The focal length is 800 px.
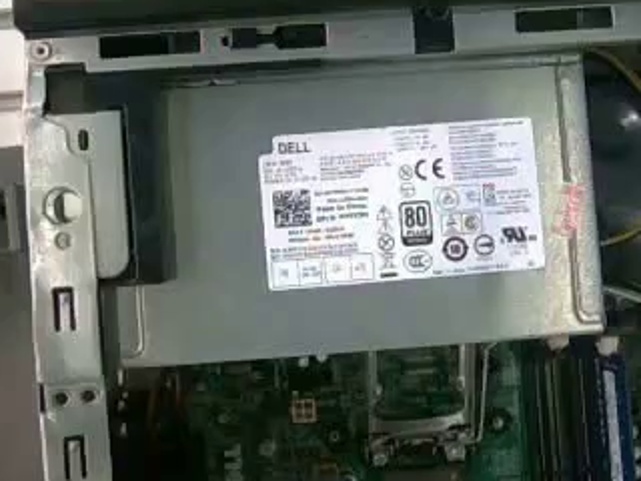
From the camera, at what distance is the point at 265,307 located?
0.719 ft

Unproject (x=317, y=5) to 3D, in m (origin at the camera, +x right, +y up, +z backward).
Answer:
(-0.001, 0.063, -0.210)

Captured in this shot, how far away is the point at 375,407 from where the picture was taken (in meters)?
0.36

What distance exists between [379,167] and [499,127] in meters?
0.04

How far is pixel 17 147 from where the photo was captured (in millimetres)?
361

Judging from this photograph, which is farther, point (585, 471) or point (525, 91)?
point (585, 471)

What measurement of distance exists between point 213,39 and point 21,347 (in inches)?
8.44

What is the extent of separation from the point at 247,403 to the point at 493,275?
167 millimetres

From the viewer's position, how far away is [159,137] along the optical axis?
21.3cm

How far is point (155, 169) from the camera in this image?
208 mm

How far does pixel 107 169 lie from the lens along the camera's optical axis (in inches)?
7.98

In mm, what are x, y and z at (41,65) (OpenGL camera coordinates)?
(-74, 46, -204)

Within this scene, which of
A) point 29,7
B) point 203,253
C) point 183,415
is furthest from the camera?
point 183,415

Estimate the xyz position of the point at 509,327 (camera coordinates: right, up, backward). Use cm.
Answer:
(5.2, -2.4, -22.7)

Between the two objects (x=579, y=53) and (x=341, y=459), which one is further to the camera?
(x=341, y=459)

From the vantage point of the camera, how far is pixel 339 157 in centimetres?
22.1

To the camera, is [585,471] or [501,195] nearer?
[501,195]

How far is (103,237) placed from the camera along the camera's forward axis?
0.666ft

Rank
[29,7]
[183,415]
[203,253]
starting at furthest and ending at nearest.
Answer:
[183,415] > [203,253] > [29,7]

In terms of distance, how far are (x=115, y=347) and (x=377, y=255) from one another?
0.08 metres

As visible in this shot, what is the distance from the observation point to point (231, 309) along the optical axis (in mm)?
218

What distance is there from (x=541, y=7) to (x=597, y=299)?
8.2cm

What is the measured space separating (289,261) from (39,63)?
86 mm
